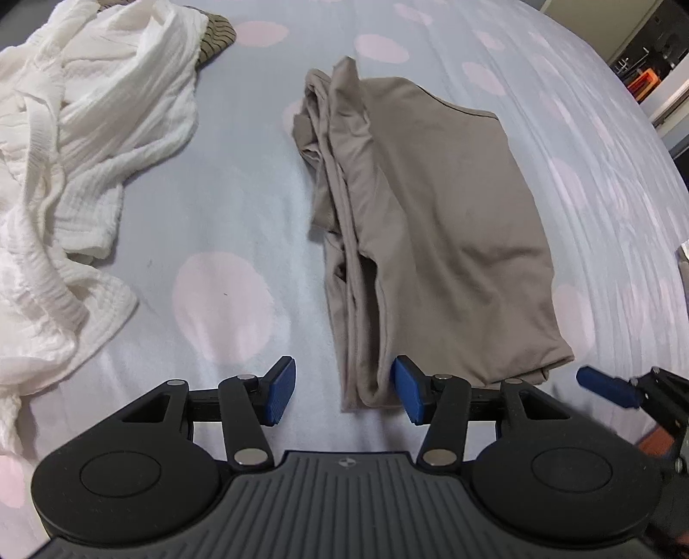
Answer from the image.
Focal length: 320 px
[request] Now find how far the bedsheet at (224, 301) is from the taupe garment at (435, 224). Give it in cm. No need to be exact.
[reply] 15 cm
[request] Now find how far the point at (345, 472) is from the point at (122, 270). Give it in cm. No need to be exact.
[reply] 20 cm
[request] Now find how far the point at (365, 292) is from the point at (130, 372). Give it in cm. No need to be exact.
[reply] 15 cm
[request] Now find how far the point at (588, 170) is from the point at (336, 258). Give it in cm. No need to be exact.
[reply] 39 cm
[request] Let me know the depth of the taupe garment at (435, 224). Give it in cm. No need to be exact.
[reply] 21 cm
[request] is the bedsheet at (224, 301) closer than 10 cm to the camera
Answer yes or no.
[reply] No
